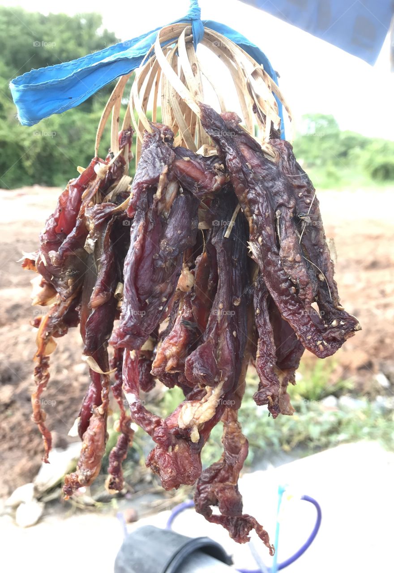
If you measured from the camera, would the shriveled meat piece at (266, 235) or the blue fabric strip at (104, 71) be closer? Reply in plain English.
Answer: Between the shriveled meat piece at (266, 235) and the blue fabric strip at (104, 71), the lens is nearest to the shriveled meat piece.
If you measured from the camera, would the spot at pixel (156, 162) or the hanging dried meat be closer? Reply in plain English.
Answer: Between the spot at pixel (156, 162) and the hanging dried meat, the lens is nearest to the spot at pixel (156, 162).
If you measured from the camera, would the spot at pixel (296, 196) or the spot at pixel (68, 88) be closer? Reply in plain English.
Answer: Between the spot at pixel (296, 196) and the spot at pixel (68, 88), the lens is nearest to the spot at pixel (296, 196).
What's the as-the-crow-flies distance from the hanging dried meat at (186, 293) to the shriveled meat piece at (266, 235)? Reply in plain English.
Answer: The 3D distance between the hanging dried meat at (186, 293) and the shriveled meat piece at (266, 235) comes to 0.082 meters.
